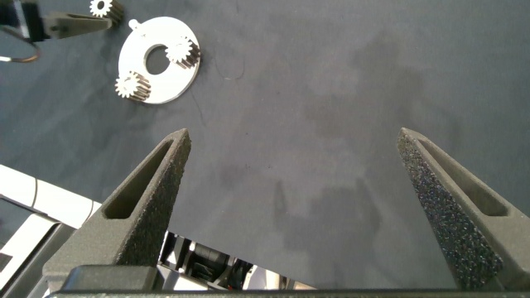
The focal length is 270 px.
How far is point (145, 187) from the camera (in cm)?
9.1
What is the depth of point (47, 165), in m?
0.445
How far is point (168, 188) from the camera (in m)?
0.099
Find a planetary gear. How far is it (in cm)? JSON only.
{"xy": [133, 87], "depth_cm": 39.8}
